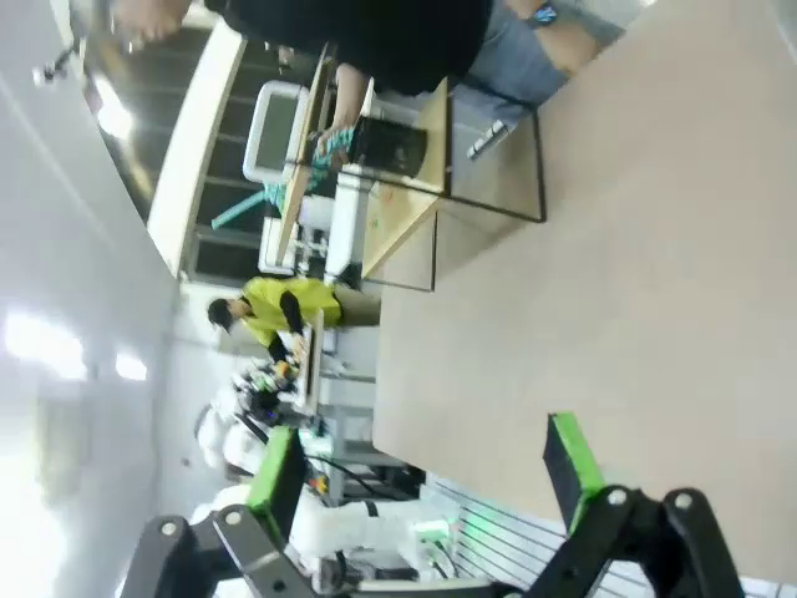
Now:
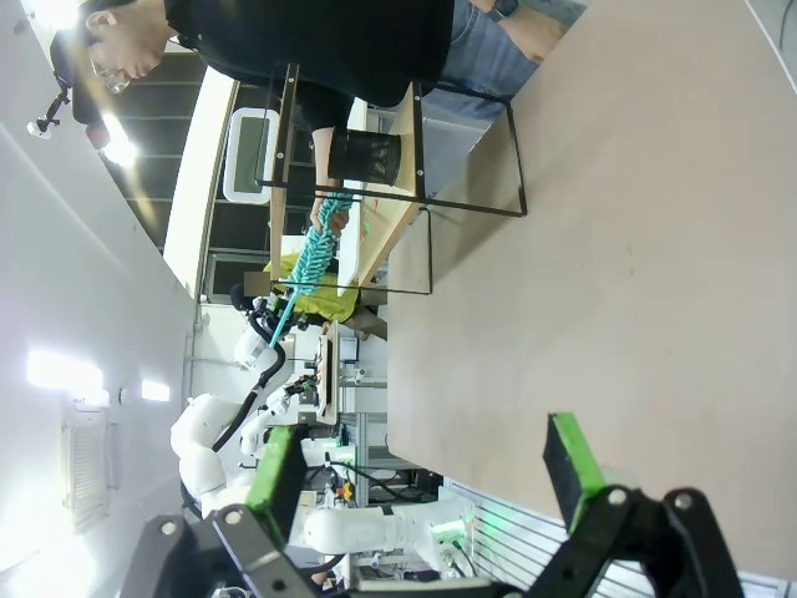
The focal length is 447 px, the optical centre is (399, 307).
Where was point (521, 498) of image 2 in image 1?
[520, 501]
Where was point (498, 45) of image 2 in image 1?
[529, 52]
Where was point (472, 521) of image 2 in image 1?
[456, 522]
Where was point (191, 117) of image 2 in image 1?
[189, 95]
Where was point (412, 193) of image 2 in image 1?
[439, 189]
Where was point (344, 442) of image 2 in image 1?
[320, 434]
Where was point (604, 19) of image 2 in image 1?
[644, 40]
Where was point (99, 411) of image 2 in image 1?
[74, 386]
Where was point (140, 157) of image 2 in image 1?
[134, 128]
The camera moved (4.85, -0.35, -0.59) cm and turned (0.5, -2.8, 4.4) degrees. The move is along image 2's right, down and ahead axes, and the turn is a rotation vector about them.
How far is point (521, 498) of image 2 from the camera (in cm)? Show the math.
In image 1: (520, 501)
Lens distortion: too large to triangulate
Estimated depth ≈ 55.5 cm
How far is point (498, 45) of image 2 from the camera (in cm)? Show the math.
In image 1: (529, 52)
Lens distortion: too large to triangulate
Estimated depth ≈ 68.5 cm
